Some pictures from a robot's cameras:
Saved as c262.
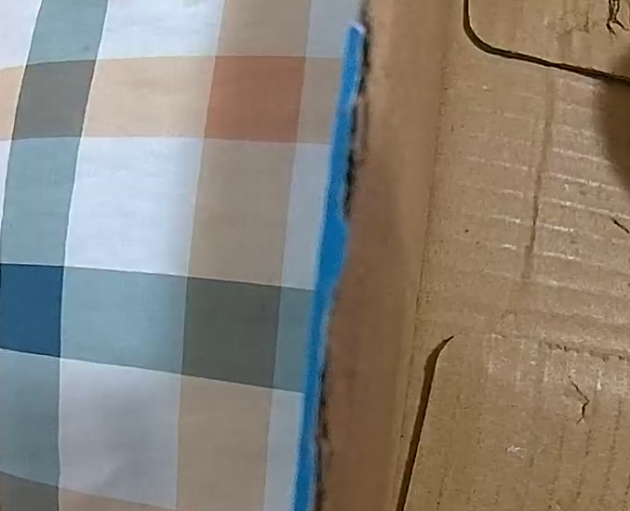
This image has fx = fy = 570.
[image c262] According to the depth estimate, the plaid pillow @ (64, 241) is 17.7 cm from the camera.
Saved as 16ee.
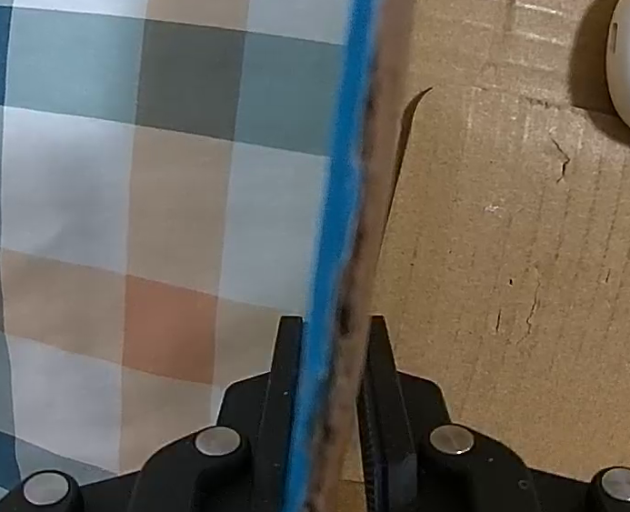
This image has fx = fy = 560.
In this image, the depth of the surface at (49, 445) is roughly 18.1 cm.
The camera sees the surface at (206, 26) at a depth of 13.7 cm.
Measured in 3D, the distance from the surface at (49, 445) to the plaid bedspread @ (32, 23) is 14.5 cm.
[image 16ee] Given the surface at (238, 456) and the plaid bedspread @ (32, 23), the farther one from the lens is the plaid bedspread @ (32, 23).
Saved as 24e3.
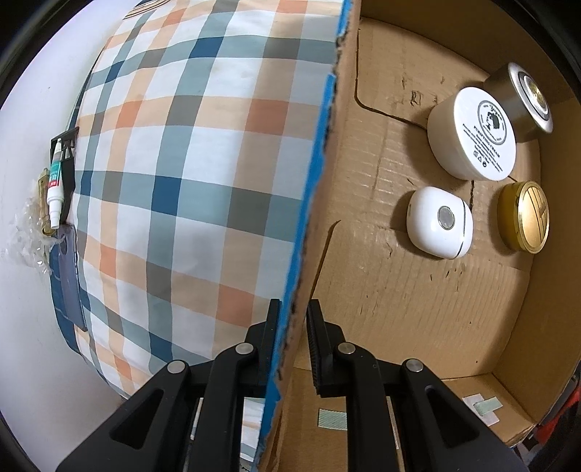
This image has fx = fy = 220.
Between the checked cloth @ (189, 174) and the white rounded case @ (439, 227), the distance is 18.1 cm.
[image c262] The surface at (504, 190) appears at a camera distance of 15.4 cm.
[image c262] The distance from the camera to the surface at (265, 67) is 17.3 cm.
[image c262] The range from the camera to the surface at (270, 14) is 17.5 cm.
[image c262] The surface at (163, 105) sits 17.7 cm from the camera.
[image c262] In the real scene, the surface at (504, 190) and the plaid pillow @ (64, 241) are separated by 13.7 cm, point to point.
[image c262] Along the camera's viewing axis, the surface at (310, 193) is 16.6 cm out.
